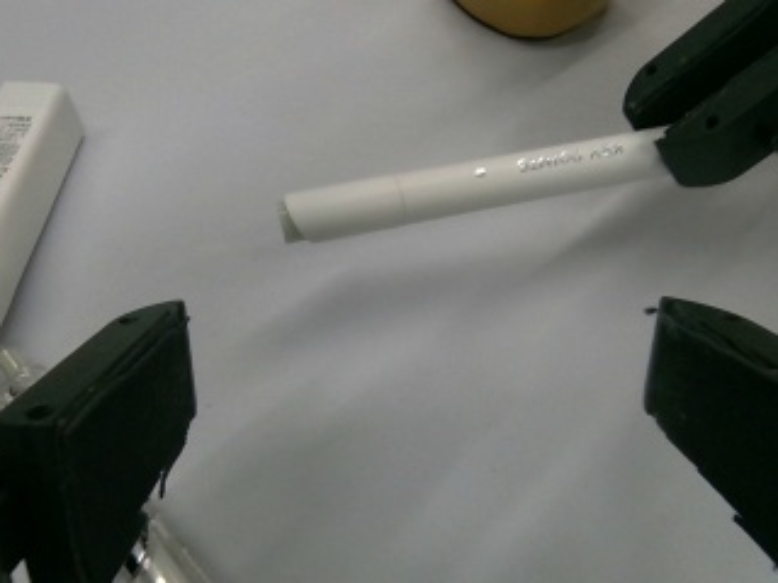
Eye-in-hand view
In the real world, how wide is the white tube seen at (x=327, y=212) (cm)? It measures about 1.1 cm.
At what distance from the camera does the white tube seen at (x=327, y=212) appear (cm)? 12.0 cm or so.
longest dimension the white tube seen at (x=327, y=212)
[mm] I'd guess 91 mm.
